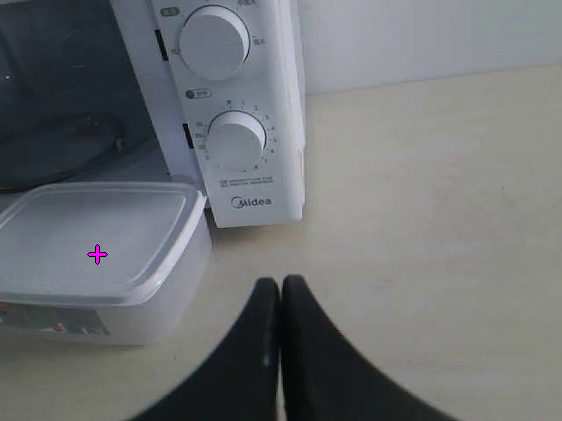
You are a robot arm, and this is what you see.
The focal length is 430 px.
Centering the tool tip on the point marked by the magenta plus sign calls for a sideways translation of 131 mm to the left.
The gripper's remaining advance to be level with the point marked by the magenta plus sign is 184 mm.
